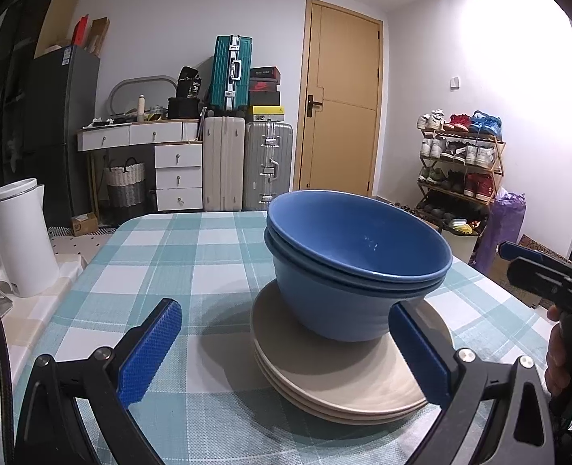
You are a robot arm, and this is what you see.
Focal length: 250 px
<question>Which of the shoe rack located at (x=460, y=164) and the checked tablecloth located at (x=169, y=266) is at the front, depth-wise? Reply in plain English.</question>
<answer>The checked tablecloth, by the look of it.</answer>
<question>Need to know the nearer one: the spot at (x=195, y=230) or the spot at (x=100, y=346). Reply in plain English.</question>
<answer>The spot at (x=100, y=346).</answer>
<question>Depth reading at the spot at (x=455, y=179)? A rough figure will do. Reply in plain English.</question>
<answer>I'd estimate 196cm.</answer>
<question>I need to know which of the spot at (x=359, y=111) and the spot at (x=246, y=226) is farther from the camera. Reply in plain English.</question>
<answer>Probably the spot at (x=359, y=111).</answer>
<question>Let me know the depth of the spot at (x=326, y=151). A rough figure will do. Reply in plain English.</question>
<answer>That's 301cm.</answer>
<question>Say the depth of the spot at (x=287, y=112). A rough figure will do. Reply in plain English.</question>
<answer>Somewhere near 262cm.</answer>
